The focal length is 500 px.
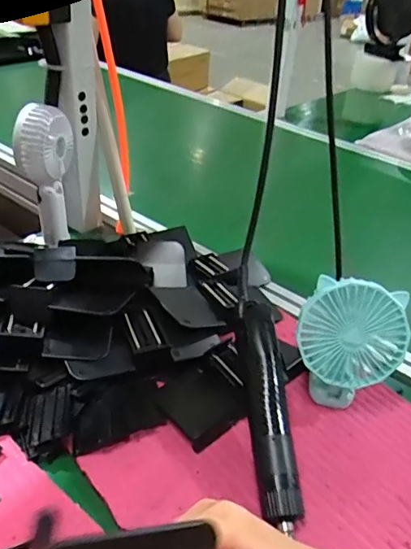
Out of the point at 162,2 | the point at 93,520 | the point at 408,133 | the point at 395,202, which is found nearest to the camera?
the point at 93,520

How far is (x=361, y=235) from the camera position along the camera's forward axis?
1.324m

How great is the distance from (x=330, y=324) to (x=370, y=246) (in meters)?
0.938

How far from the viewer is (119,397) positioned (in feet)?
1.493

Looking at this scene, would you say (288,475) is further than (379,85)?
No

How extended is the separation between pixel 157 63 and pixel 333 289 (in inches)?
73.87

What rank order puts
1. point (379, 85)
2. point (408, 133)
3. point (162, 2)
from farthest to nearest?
1. point (162, 2)
2. point (379, 85)
3. point (408, 133)

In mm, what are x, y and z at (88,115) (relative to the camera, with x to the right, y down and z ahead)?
(-153, -207, 667)

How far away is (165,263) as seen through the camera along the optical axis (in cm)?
63.3

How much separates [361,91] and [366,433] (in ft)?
4.504

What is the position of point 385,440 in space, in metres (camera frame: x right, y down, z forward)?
(0.172, 0.158, 0.463)

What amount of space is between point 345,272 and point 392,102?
59.5 centimetres

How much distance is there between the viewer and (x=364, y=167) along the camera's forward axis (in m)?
1.172

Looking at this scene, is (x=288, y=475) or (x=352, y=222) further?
(x=352, y=222)

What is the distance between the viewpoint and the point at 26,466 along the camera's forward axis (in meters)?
0.413

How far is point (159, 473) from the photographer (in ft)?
1.359

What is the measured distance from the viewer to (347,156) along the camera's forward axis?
1.208 m

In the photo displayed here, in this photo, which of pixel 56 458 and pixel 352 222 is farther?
pixel 352 222

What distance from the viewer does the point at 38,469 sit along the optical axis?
0.412 meters

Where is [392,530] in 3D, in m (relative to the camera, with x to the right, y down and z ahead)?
(0.149, 0.203, 0.381)

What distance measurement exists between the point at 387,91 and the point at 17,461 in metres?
1.596

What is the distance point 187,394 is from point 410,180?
0.806 metres

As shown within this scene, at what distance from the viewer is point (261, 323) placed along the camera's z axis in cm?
46.5
